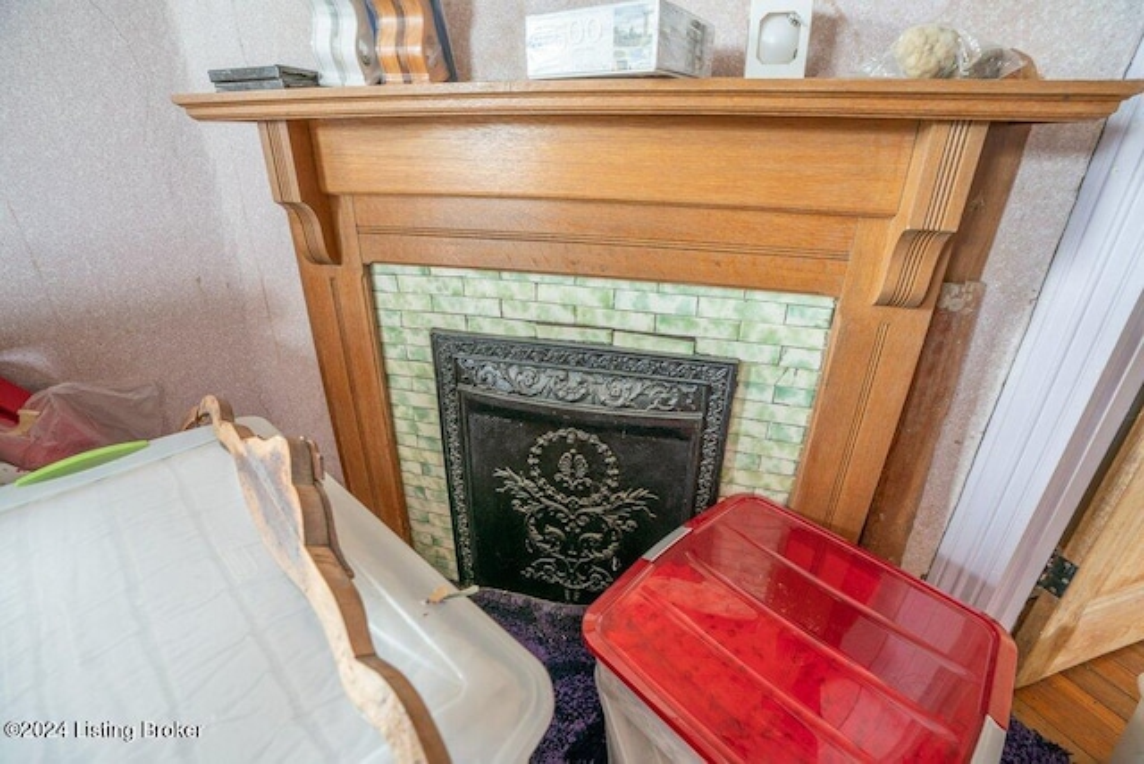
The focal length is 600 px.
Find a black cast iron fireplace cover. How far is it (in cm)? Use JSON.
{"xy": [572, 455], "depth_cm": 134.5}
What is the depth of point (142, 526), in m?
0.99
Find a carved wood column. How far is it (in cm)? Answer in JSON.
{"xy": [883, 330], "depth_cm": 105.5}
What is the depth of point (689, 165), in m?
1.03
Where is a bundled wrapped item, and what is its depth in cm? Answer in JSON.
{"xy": [942, 56], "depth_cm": 83.4}
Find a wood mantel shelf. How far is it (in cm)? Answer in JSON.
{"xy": [655, 222], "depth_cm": 111.0}
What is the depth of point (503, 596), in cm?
161.4
